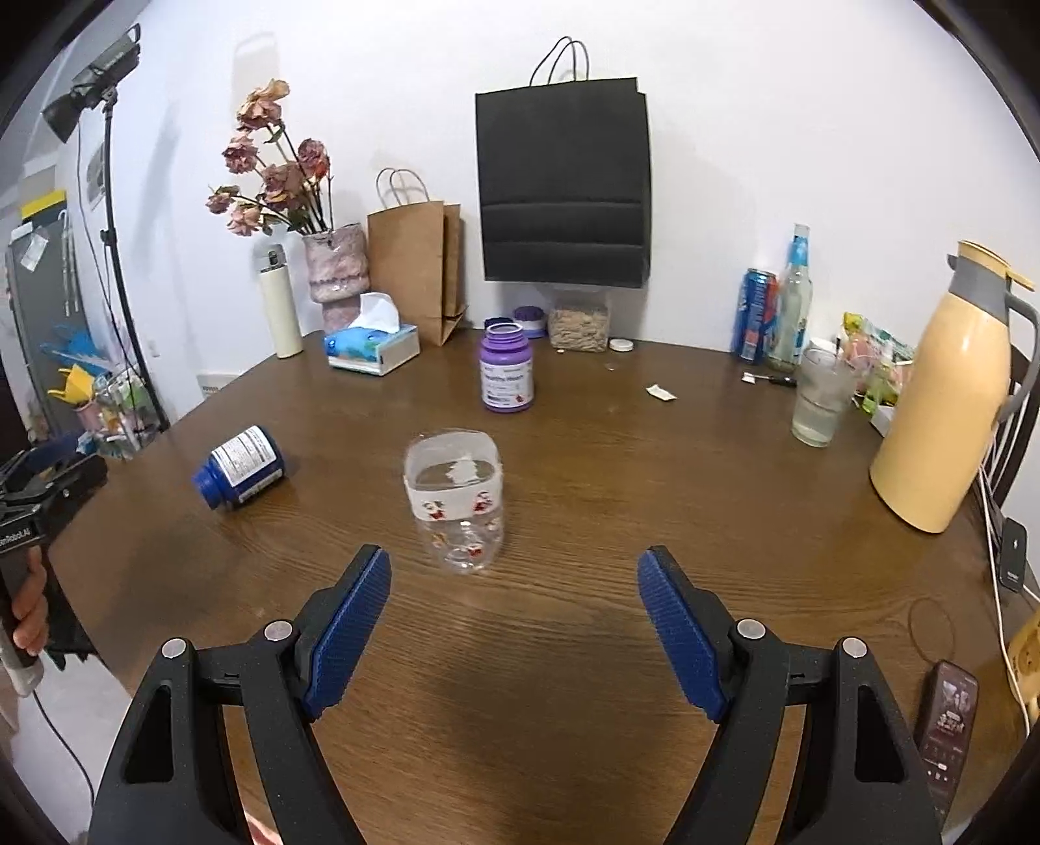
1. Should a gripper that must stay clear of the cup avoid moving left from the blue jar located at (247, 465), as seen by the camera?
No.
2. To pass between the cup and the purple bottle located at (507, 383) without going around either, which side of the cup should the fingers skim past, left or right?
Left.
3. Which edge should a side-to-side scan start from, left or right, if the blue jar is meant to come after the purple bottle located at (507, 383)?
Right.
